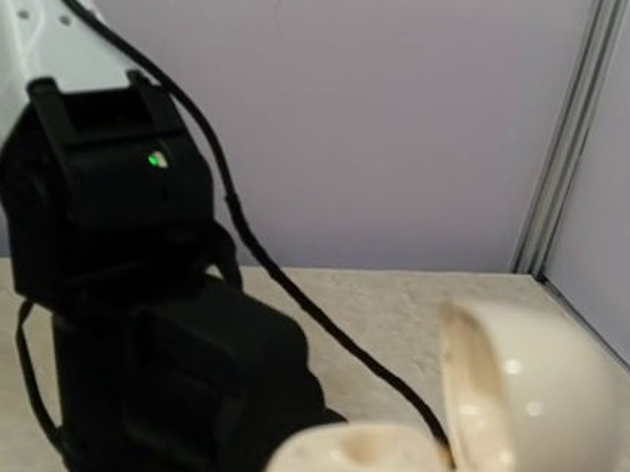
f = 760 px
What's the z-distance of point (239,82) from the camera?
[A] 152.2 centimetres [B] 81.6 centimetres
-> [B]
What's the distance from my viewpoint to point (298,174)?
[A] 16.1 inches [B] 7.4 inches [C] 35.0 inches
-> [C]
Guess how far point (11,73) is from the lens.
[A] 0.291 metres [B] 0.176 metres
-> [A]
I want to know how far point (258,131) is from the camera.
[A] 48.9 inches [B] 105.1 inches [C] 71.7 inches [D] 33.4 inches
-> [D]
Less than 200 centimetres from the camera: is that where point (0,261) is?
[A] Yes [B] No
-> [A]
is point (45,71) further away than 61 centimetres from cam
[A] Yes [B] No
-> [B]
